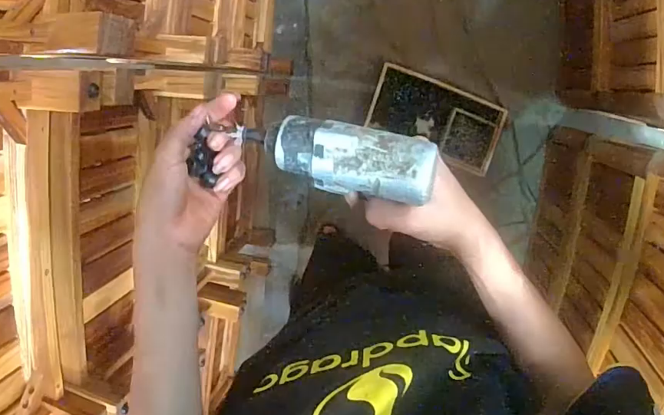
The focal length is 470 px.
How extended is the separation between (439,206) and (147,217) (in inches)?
9.05

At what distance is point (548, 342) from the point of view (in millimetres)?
379

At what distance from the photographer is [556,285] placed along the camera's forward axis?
3.449ft

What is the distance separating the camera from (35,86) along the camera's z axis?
424 millimetres

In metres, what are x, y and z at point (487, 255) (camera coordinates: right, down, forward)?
(0.131, 0.039, 0.377)

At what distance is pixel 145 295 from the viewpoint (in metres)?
0.357

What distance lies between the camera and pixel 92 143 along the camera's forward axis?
634mm

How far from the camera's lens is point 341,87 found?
126.4cm

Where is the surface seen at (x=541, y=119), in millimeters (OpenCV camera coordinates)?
(589, -232, 1195)

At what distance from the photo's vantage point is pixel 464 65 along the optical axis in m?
1.194

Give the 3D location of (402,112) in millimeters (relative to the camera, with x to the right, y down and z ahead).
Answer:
(197, -252, 1257)

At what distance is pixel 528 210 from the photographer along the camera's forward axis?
4.227ft

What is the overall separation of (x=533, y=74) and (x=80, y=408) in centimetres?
126.0

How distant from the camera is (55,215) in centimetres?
50.5

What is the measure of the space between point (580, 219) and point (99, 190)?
0.992 metres
